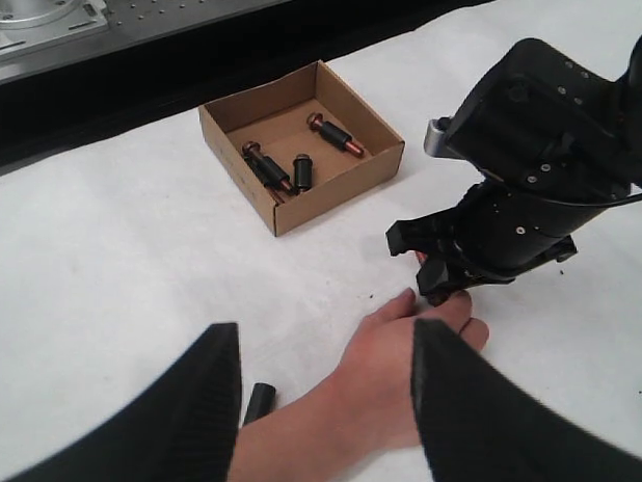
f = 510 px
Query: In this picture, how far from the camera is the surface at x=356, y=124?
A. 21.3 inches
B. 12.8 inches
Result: A
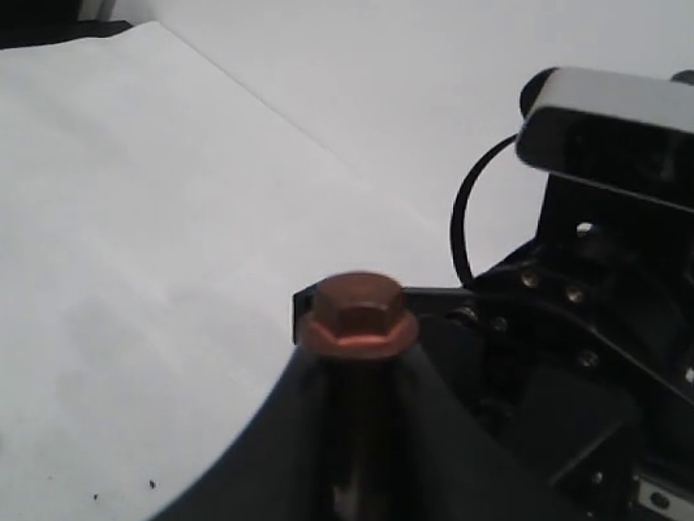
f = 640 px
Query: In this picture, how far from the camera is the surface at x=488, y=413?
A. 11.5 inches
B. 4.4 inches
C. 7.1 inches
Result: C
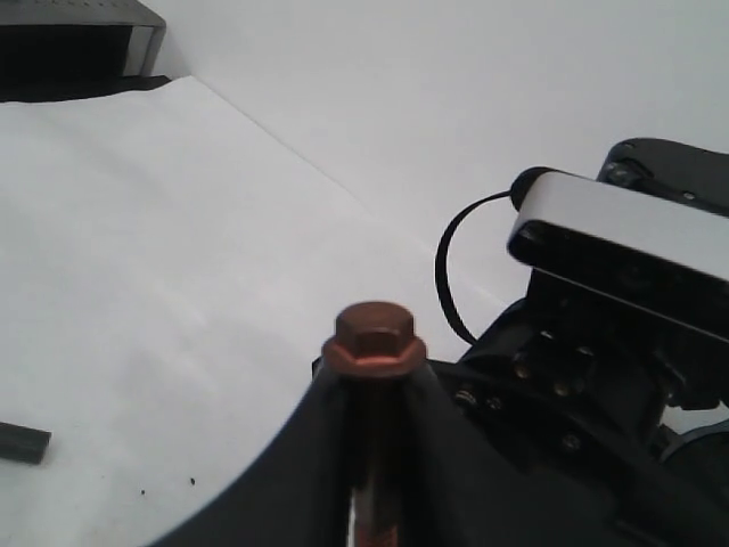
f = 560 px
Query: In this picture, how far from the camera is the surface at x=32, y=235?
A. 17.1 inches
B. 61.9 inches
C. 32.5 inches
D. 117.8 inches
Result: A
